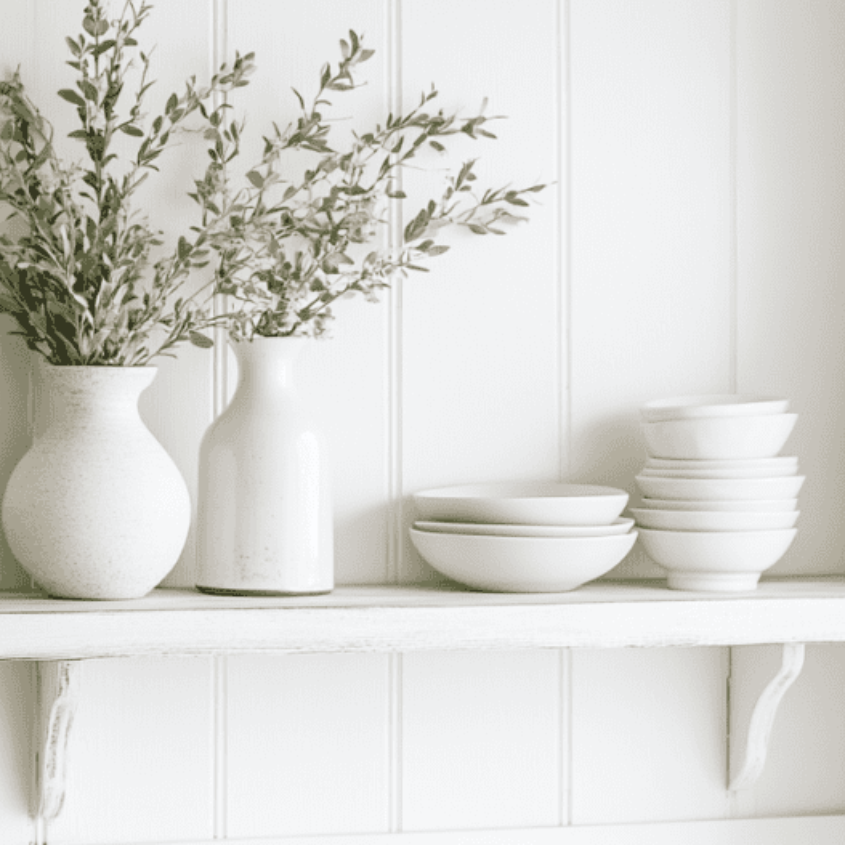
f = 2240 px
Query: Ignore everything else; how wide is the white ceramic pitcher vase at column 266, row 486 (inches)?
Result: 3.9
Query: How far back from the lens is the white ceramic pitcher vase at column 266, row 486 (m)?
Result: 1.721
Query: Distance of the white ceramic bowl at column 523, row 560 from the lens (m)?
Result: 1.739
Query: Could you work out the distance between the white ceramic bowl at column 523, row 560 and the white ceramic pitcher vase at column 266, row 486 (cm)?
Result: 20.7
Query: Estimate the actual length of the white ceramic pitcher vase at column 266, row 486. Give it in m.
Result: 0.198
